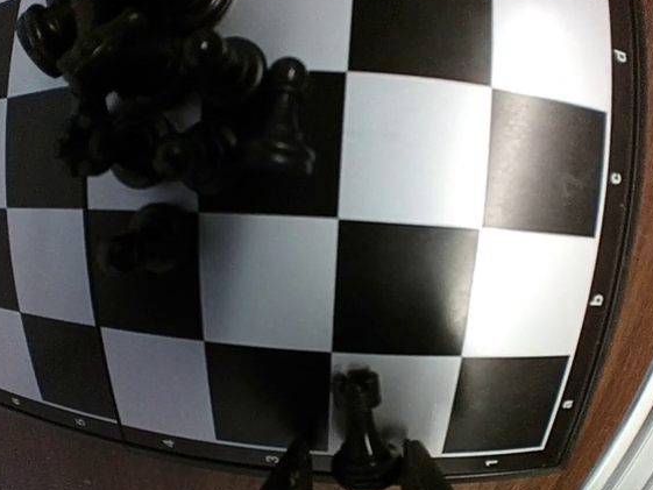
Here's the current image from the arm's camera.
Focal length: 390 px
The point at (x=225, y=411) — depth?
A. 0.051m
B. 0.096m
B.
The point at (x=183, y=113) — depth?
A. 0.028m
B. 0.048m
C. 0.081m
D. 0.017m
C.
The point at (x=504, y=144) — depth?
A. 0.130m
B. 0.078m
B.
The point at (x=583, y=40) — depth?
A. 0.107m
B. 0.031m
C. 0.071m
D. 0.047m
C.
